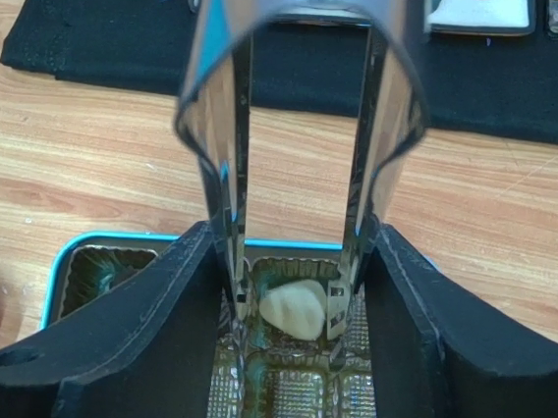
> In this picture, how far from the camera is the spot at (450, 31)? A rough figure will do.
around 37 cm
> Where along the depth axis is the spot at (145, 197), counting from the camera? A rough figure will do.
around 37 cm
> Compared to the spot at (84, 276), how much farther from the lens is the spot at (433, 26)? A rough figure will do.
around 7 cm
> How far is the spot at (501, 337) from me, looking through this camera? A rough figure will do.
around 8 cm
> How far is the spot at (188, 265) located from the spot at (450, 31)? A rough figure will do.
around 31 cm
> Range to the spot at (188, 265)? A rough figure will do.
around 11 cm
